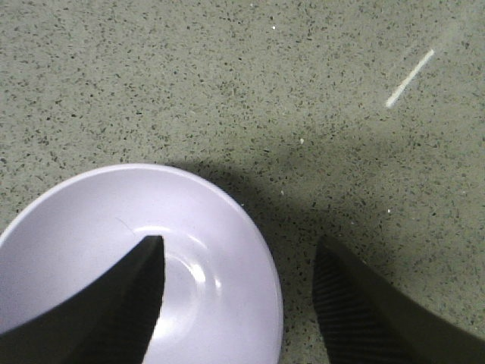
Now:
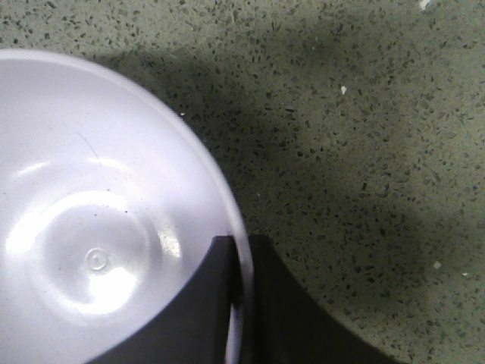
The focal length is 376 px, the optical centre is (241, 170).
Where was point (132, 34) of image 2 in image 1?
[167, 96]
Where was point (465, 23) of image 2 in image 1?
[381, 105]
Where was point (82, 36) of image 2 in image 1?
[135, 95]
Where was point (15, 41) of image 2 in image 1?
[91, 95]
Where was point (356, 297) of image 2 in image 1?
[305, 280]
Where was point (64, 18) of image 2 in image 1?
[125, 84]
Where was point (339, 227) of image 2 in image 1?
[295, 230]
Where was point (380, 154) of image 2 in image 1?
[325, 183]
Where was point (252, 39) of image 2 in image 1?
[244, 105]
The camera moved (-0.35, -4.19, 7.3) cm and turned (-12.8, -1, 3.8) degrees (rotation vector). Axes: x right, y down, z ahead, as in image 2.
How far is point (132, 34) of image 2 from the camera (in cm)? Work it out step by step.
In image 1: (167, 96)
Lens distortion: small
Without the rotation = (167, 96) rotated by (12.8, 1, -3.8) degrees = (161, 9)
Parallax in x = 161 - 132 = 29 px
Pixels from centre = 161 - 241 = -80 px
Depth = (focal length * move right - pixels from centre * move ahead) / parallax = (376 * (-0.35) - (-80) * 7.3) / 29 = (-131.6 - (-584)) / 29 = 452.4 / 29 = 15.6 cm
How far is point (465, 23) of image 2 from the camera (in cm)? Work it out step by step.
In image 1: (381, 105)
Lens distortion: small
Without the rotation = (381, 105) rotated by (12.8, 1, -3.8) degrees = (391, 2)
Parallax in x = 391 - 465 = -74 px
Pixels from centre = 391 - 241 = 150 px
Depth = (focal length * move right - pixels from centre * move ahead) / parallax = (376 * (-0.35) - 150 * 7.3) / (-74) = (-131.6 - 1095) / (-74) = -1226.6 / (-74) = 16.6 cm
